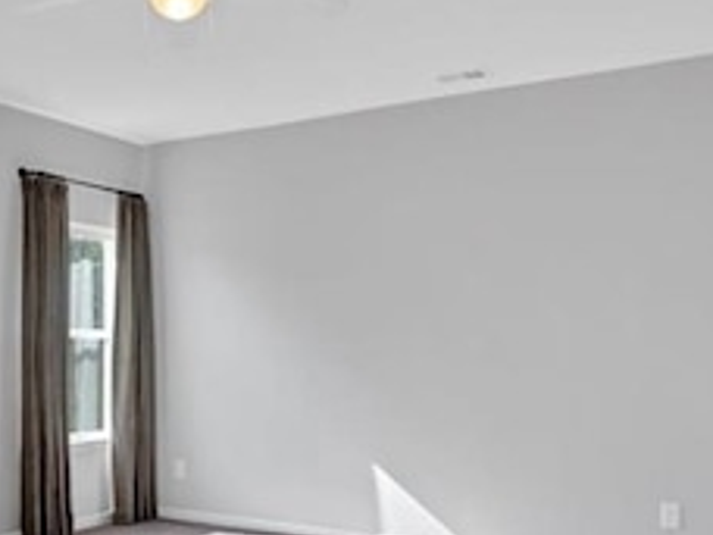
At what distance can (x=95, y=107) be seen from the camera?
600cm

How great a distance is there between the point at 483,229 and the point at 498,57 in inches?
40.3

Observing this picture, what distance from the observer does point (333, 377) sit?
20.6ft

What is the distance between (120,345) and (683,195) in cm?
350

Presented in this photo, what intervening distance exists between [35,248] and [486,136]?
8.78 feet

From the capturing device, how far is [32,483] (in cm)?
566

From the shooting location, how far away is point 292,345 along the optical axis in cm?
644

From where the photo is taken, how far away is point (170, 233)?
22.7 ft

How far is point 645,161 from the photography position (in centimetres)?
554

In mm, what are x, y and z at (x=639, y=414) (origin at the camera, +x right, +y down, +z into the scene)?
(1419, 777, 5455)

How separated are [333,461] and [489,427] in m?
1.04

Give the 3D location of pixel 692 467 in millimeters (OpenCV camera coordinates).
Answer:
(1642, 1021, 5314)

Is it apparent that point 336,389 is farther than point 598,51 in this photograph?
Yes

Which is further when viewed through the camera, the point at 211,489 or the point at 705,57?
the point at 211,489

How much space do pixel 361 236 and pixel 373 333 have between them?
0.60 metres

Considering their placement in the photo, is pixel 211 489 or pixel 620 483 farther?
pixel 211 489

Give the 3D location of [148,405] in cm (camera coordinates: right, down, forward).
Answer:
(-142, 94, 669)

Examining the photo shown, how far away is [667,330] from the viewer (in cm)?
543

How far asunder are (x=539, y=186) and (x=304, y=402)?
1.92m

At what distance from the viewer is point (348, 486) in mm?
6200

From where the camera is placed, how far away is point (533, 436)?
568cm
